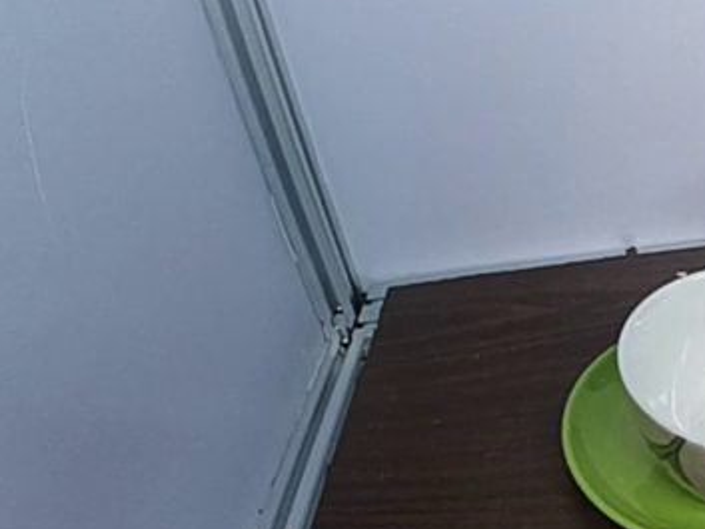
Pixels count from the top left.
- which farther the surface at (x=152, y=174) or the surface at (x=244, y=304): the surface at (x=244, y=304)
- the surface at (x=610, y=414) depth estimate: 29.1 centimetres
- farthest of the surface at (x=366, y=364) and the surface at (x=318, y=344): the surface at (x=318, y=344)
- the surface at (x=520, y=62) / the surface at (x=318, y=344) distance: 24.9 centimetres
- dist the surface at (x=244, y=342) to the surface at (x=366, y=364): 7.7 centimetres
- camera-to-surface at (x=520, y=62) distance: 42.2 centimetres
